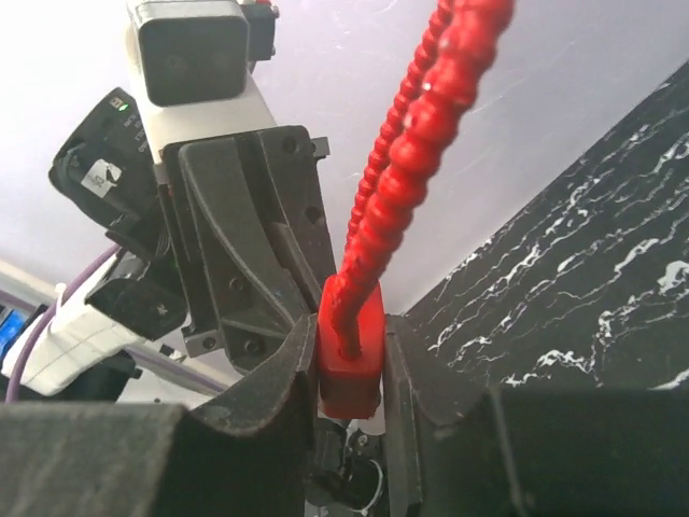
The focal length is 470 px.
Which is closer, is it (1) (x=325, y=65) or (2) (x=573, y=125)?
(1) (x=325, y=65)

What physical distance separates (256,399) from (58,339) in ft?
1.201

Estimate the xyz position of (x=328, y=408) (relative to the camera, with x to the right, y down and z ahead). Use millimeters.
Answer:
(-4, 42, 129)

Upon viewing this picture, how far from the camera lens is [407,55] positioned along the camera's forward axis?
0.620 meters

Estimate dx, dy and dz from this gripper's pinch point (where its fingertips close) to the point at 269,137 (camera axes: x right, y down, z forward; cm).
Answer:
(-3.4, -7.1, 4.6)

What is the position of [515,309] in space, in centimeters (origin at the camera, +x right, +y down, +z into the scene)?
(21.7, 6.5, 58.3)

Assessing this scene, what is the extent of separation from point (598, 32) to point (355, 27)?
1.083ft

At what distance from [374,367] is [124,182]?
0.635ft

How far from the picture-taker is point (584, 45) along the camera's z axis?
0.626 meters

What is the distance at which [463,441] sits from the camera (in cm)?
4.4

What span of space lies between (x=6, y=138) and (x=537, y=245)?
28.70 inches

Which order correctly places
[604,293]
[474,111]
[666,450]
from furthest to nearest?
[474,111], [604,293], [666,450]

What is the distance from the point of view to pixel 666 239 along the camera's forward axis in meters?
0.470

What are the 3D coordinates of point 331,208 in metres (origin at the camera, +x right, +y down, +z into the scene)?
(-0.020, -0.078, 0.733)

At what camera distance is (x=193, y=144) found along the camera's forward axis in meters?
0.183

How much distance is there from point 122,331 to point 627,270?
488 millimetres

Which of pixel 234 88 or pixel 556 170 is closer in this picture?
pixel 234 88

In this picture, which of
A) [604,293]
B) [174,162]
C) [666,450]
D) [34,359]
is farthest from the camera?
[604,293]

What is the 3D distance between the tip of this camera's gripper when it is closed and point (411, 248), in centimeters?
64.5

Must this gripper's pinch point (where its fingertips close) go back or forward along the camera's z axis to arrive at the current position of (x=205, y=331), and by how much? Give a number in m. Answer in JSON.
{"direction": "forward", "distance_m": 0.066}

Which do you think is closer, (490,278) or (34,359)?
(34,359)

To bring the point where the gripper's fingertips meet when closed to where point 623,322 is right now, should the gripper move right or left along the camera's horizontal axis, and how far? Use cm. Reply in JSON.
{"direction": "right", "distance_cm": 27.8}

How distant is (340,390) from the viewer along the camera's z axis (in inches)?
4.83

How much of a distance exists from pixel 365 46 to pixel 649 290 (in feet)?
1.459

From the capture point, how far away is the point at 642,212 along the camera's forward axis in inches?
20.14

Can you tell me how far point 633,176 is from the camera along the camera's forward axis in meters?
0.551

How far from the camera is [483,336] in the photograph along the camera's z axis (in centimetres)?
60.1
